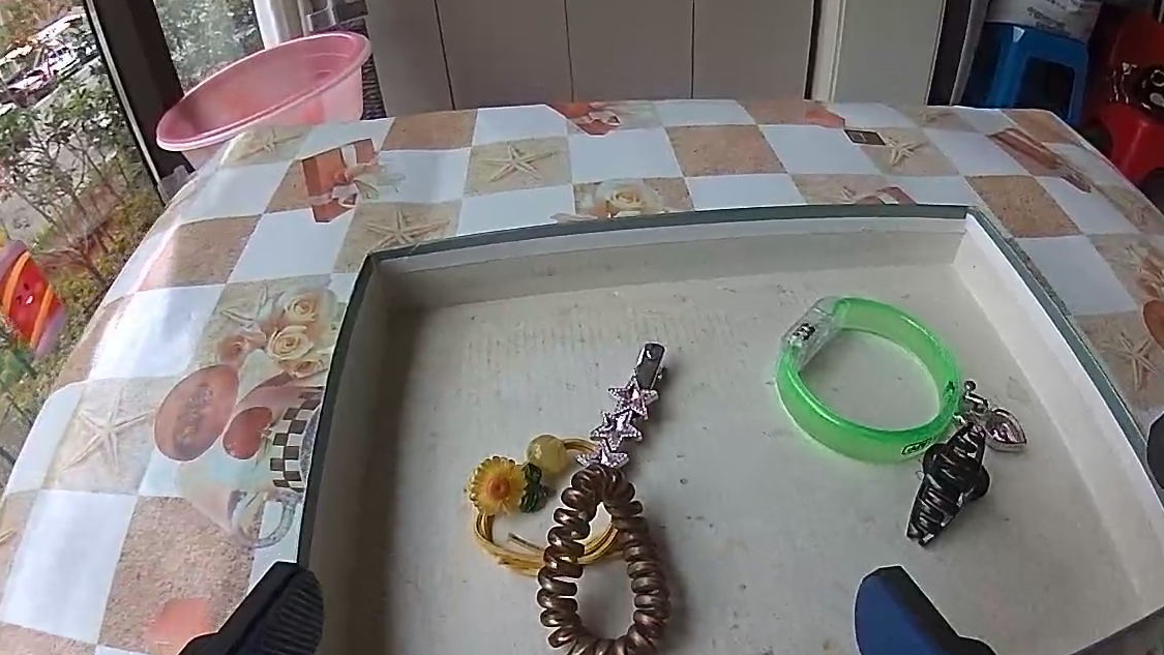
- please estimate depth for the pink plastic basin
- 99.1 cm
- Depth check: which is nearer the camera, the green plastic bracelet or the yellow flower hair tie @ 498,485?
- the yellow flower hair tie
